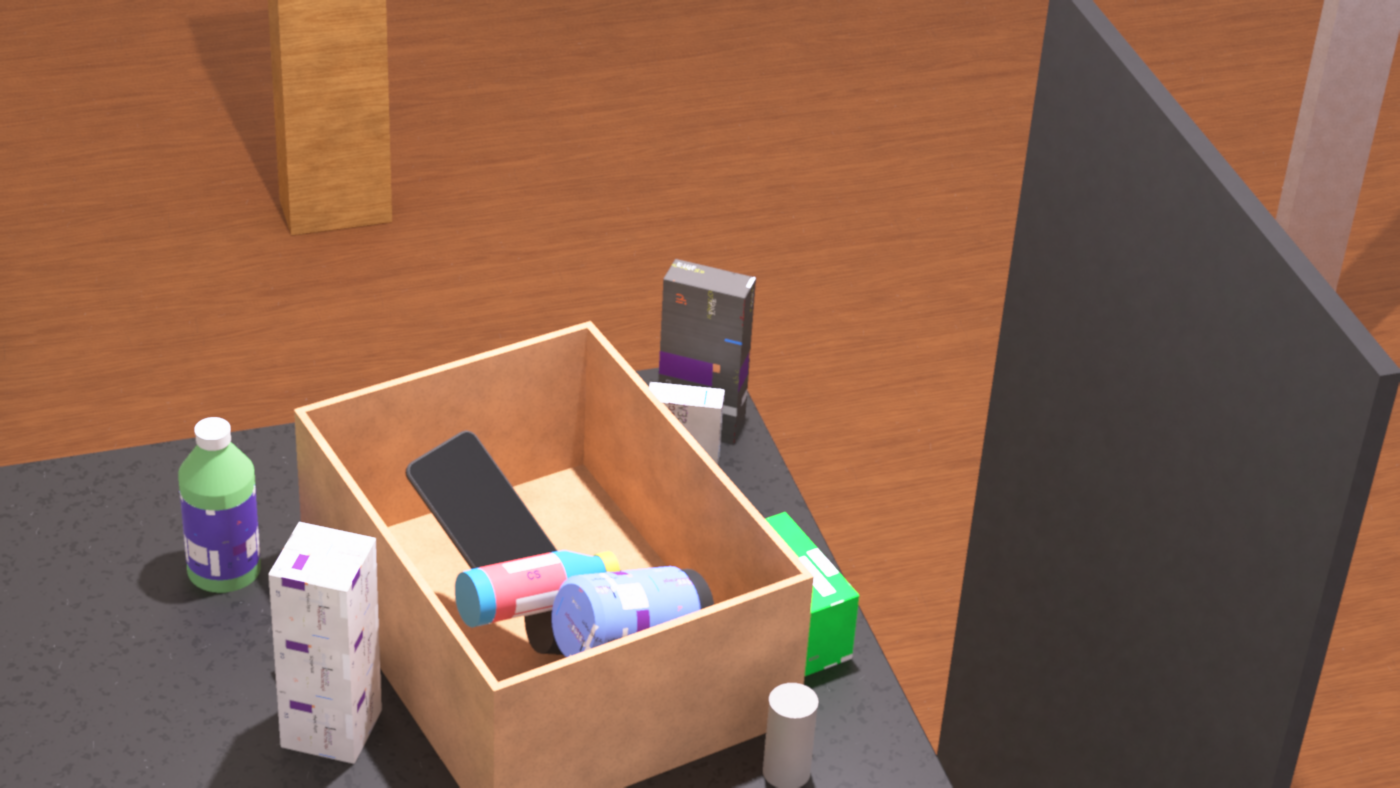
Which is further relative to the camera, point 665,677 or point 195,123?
point 195,123

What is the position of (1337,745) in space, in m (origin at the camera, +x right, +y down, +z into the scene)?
(0.833, 0.459, 3.437)

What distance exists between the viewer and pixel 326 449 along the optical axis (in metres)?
2.31

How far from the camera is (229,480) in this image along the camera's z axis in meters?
2.34

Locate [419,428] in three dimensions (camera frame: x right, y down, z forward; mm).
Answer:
(-260, 32, 2435)

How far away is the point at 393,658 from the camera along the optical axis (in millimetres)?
2300

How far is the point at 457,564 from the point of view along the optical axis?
8.041ft

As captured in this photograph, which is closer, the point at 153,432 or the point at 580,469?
the point at 580,469

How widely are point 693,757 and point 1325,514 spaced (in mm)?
574

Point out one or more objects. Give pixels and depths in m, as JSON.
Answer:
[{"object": "bottle", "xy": [219, 511], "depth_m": 2.350}, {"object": "jar", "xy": [623, 604], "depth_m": 2.179}]

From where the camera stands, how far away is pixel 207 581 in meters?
2.40

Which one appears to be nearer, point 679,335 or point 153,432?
point 679,335

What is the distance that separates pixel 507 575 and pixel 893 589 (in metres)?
1.47

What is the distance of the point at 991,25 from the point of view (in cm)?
486.8

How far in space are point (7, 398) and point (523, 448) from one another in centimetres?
159.3

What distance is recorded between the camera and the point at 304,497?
2.40 m

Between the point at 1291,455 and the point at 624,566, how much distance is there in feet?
2.04

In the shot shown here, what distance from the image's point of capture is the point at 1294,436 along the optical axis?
223.6cm
